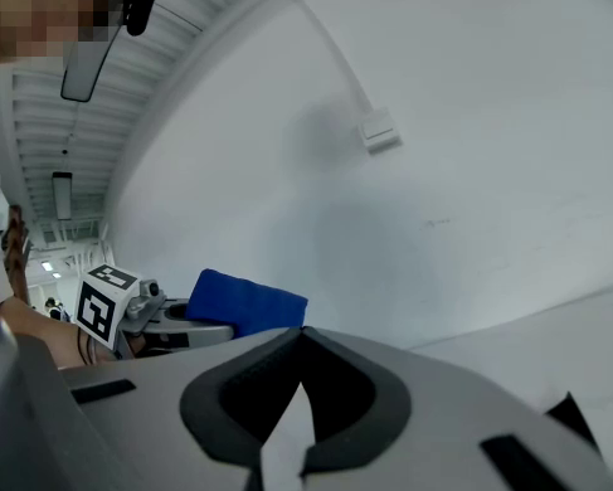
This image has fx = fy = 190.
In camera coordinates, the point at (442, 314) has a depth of 42.5 cm.
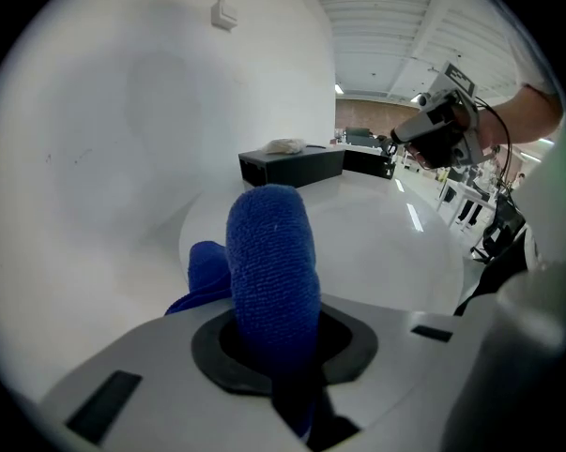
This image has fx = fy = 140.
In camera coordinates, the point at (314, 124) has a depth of 107.3 cm.
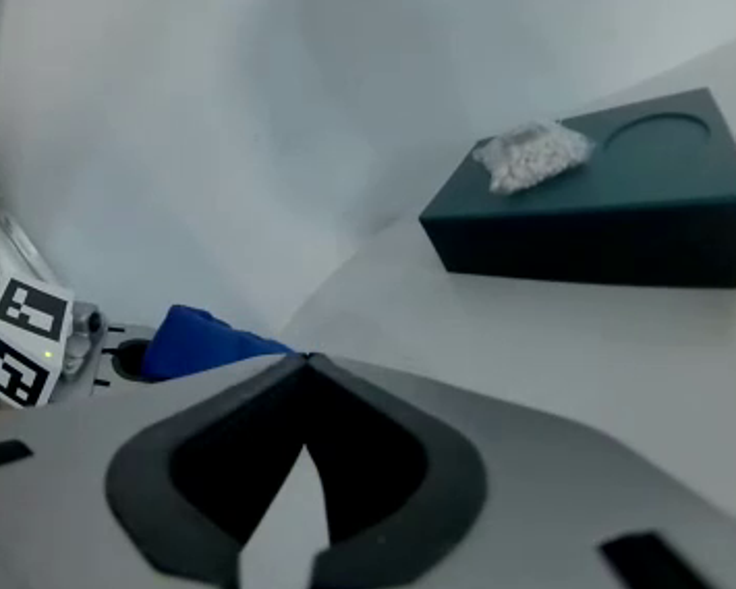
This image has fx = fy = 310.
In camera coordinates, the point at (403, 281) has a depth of 34.4 cm.
